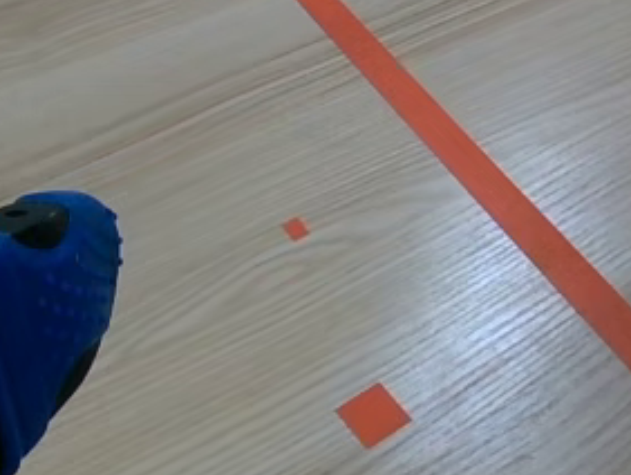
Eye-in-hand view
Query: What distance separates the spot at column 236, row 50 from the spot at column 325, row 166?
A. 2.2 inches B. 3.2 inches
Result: B
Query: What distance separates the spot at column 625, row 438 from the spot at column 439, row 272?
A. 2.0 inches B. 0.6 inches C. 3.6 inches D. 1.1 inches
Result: C
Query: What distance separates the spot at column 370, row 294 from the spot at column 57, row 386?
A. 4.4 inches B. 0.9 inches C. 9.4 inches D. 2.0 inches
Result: C
